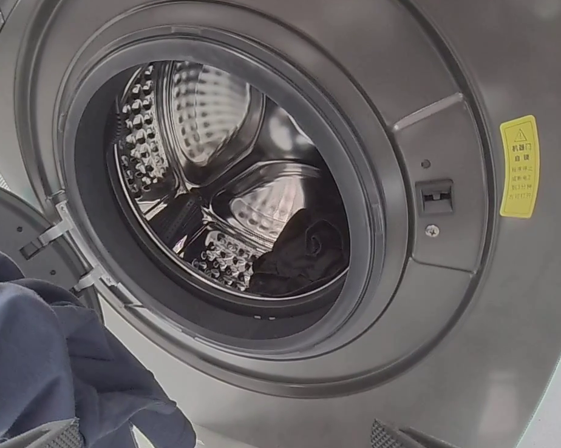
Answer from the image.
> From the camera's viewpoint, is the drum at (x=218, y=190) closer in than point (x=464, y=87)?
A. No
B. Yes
A.
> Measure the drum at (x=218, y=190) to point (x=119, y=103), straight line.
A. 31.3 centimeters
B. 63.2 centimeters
A.
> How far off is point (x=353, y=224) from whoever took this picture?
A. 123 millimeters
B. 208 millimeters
B.
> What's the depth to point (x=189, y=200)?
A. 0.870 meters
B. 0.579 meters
B.
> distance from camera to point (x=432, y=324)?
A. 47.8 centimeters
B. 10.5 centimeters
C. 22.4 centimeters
C.
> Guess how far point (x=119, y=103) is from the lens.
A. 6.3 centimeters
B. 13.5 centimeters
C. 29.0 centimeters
C.
